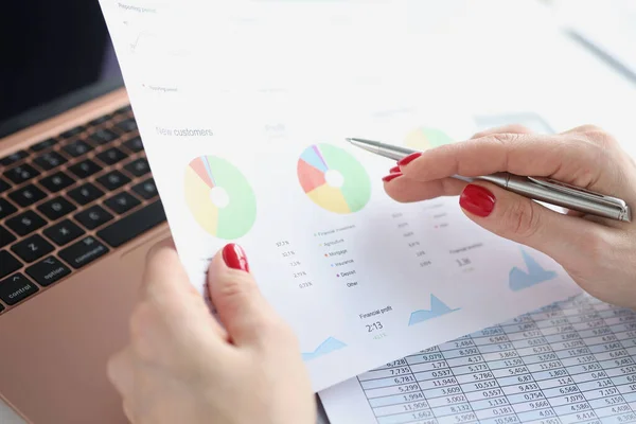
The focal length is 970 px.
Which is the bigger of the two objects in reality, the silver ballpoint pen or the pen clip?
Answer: the silver ballpoint pen
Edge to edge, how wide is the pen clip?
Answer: 3 millimeters
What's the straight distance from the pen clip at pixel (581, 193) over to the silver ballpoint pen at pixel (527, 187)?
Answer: 23 millimeters
